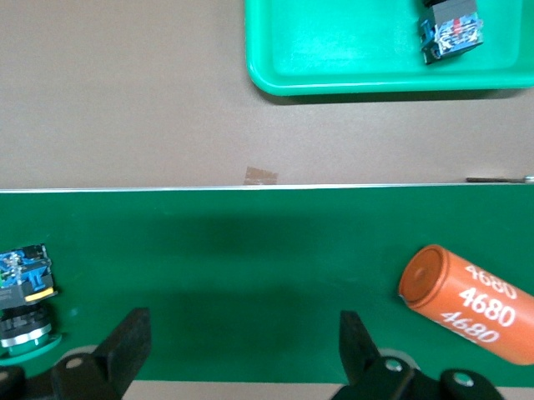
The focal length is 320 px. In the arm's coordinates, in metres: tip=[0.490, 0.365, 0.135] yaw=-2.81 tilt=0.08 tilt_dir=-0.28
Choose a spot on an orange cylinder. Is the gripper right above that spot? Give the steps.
Orange cylinder: pixel (442, 287)
Spot straight below the gripper: (259, 276)
Error right in the picture ≈ 0.114 m
Error up in the picture ≈ 0.004 m
Picture right, in the arm's axes = (cos(yaw), sin(yaw)) = (cos(-2.81), sin(-2.81)) = (-0.946, -0.326)
Picture up, in the arm's axes = (-sin(yaw), cos(yaw)) = (0.326, -0.946)
Move = error right * picture right + error up * picture up = 0.114 * (-0.946, -0.326) + 0.004 * (0.326, -0.946) = (-0.107, -0.041) m
New position = tip + move = (0.490, 0.365) + (-0.107, -0.041) = (0.383, 0.324) m
Length of the move = sqrt((-0.107)^2 + (-0.041)^2) = 0.115 m
Lined up (within 0.02 m)? 0.115 >= 0.02, so no
